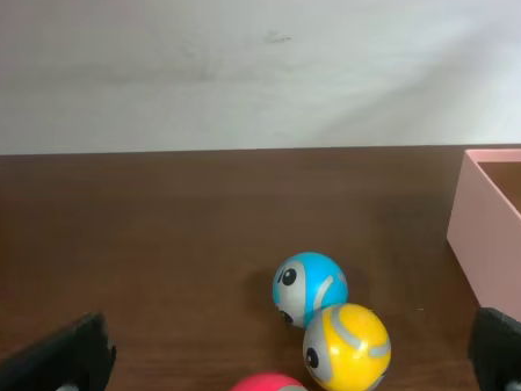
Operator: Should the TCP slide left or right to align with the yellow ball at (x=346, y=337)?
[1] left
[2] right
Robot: [2]
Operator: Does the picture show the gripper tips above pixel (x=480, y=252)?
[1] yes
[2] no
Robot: [2]
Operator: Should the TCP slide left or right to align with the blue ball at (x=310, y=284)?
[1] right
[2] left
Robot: [1]
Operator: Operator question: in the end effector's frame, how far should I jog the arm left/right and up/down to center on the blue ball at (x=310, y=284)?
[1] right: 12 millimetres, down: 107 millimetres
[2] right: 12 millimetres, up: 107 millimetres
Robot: [1]
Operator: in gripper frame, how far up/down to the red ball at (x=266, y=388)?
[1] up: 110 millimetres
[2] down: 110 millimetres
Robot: [2]
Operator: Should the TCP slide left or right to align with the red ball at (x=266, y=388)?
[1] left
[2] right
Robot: [1]
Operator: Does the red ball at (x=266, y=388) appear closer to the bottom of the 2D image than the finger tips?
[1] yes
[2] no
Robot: [1]
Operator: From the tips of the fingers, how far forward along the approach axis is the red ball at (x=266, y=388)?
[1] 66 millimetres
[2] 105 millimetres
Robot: [1]
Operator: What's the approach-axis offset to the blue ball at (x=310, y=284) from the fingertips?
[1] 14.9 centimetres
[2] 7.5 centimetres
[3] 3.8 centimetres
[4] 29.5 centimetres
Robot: [1]
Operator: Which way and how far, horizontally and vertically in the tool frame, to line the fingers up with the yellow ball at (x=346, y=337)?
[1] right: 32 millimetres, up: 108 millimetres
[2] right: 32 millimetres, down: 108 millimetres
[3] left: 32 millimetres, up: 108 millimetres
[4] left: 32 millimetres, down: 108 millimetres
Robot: [2]
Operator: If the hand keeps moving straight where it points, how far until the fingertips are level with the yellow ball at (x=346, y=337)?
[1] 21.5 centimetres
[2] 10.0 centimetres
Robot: [2]
